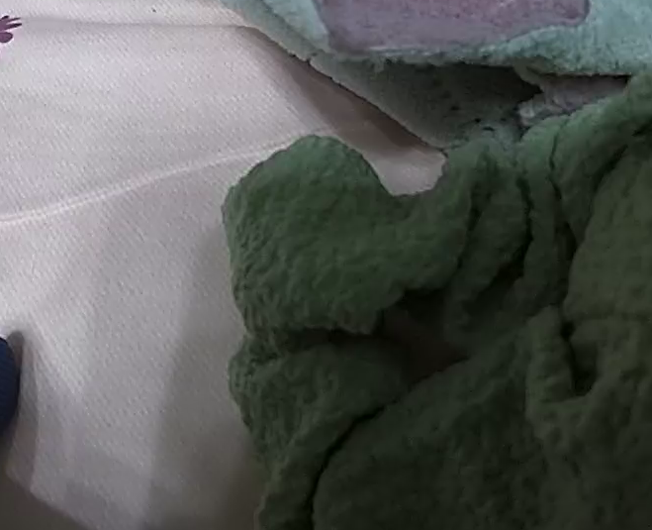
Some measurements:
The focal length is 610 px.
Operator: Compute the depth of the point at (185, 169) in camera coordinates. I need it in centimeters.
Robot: Approx. 12.3 cm.
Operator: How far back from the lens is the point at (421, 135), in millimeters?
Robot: Approx. 120 mm.
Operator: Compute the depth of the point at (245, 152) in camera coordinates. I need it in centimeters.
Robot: Approx. 12.7 cm.
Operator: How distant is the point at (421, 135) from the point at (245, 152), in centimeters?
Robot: Approx. 3.7 cm.
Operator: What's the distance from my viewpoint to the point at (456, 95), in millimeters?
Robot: Approx. 110 mm.
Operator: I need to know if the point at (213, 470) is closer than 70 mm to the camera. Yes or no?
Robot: No.
